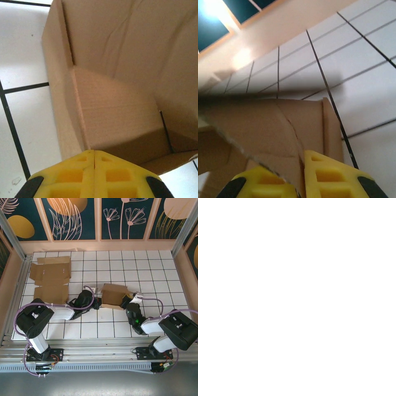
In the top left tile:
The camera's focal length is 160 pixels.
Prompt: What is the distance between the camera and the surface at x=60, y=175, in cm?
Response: Approx. 6.8 cm

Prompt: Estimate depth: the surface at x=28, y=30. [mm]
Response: Approx. 167 mm

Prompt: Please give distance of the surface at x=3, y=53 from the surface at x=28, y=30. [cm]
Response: Approx. 4.0 cm

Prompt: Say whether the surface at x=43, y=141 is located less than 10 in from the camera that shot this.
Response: Yes

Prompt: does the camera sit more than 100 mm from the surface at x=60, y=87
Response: Yes

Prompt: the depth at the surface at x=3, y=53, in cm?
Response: Approx. 14.4 cm

